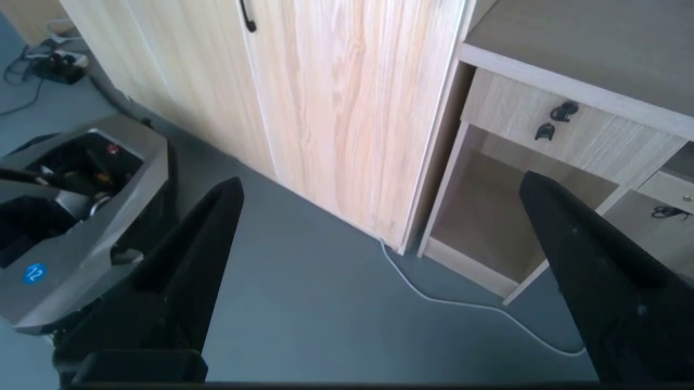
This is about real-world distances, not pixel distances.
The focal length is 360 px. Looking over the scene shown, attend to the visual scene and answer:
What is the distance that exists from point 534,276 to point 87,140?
1.28 meters

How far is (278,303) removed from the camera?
39.54 inches

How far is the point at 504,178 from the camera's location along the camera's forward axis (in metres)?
1.10

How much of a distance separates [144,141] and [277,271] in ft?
1.78

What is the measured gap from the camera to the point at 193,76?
3.132ft

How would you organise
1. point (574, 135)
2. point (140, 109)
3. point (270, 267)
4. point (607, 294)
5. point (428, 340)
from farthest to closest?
point (140, 109) > point (270, 267) > point (428, 340) > point (574, 135) > point (607, 294)

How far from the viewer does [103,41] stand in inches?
43.41

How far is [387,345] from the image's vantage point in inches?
37.16

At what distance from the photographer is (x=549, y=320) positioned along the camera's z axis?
99.3 cm

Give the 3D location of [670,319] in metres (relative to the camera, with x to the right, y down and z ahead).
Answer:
(0.064, 0.023, 0.070)

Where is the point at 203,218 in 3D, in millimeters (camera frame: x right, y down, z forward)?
(-42, 5, 106)

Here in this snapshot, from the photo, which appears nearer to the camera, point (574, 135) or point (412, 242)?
point (574, 135)

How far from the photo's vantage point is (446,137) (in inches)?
27.62

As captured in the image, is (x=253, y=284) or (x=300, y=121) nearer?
(x=300, y=121)

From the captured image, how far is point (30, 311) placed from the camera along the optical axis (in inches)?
29.92

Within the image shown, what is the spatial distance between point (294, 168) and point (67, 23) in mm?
1610

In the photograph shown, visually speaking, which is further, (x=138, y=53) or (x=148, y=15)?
(x=138, y=53)

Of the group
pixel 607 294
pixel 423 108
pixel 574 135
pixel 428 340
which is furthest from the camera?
pixel 428 340

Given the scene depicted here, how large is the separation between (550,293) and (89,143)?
1.42 meters

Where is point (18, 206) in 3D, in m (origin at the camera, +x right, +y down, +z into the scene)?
(-0.772, 0.007, 0.834)

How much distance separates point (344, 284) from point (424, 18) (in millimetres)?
743

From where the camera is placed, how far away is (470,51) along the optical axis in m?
0.51

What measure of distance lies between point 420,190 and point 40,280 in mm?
885
